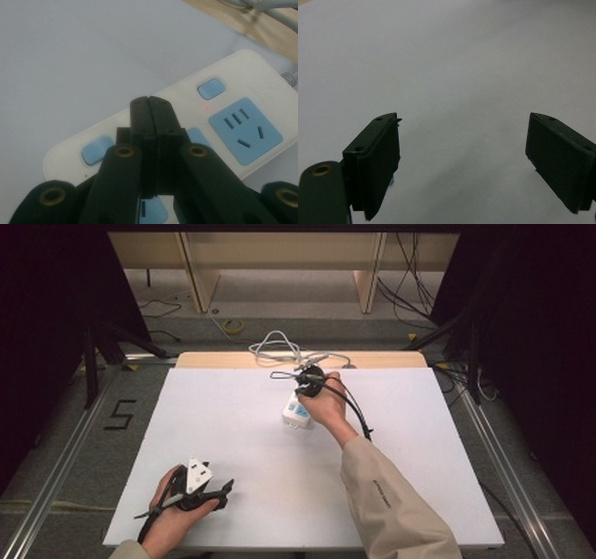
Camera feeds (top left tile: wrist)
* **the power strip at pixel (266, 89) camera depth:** 15 centimeters
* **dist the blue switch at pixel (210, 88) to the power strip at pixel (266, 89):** 4 centimeters
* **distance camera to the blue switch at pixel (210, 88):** 15 centimeters
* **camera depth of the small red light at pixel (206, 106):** 14 centimeters
